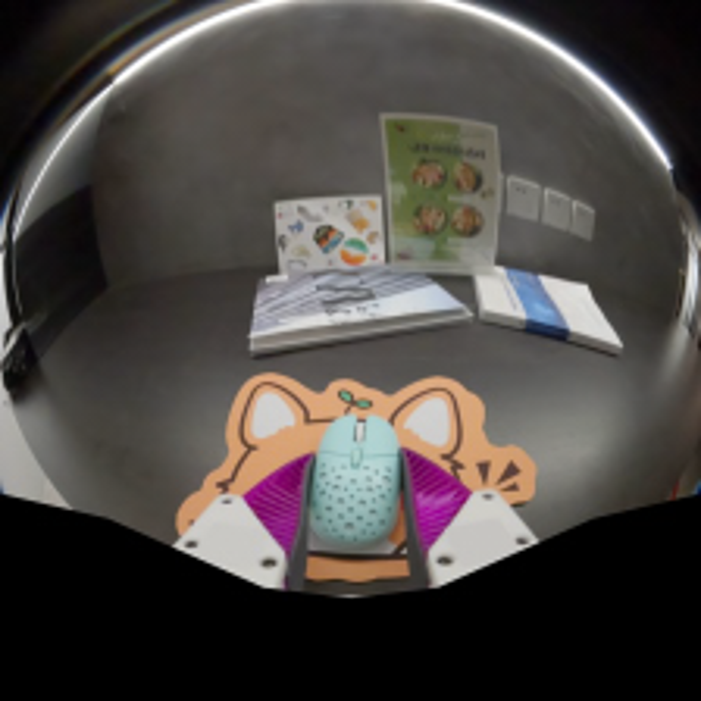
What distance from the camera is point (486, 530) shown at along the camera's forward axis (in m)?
0.069

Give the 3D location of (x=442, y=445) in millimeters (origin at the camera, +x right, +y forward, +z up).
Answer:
(76, 208, -79)

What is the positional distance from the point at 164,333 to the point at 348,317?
1.008 feet

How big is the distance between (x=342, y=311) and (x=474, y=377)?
19.4 cm

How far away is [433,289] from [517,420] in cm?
27.0

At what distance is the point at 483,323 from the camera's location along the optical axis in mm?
370

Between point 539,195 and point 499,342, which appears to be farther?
point 539,195

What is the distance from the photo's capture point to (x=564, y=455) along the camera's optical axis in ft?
0.601

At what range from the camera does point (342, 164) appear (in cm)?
45.2

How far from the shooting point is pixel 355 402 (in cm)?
25.1

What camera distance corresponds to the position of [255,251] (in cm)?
57.3

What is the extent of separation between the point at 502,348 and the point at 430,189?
297 millimetres

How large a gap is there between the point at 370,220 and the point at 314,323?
11.06 inches

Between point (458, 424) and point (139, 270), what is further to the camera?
point (139, 270)

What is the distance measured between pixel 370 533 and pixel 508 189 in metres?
0.626

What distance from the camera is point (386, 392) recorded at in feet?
0.873

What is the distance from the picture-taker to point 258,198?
0.499 meters

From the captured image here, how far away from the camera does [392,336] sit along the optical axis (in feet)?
1.137

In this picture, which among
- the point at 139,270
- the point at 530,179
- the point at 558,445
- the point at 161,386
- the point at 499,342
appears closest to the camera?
the point at 558,445

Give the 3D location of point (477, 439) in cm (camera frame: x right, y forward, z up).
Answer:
(10.9, 21.0, -7.8)

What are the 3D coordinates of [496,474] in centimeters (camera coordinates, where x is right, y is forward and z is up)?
(11.6, 18.0, -10.0)

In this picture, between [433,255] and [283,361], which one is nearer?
[283,361]

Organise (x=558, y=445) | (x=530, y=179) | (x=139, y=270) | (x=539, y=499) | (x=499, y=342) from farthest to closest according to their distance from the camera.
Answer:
(x=139, y=270), (x=530, y=179), (x=499, y=342), (x=558, y=445), (x=539, y=499)
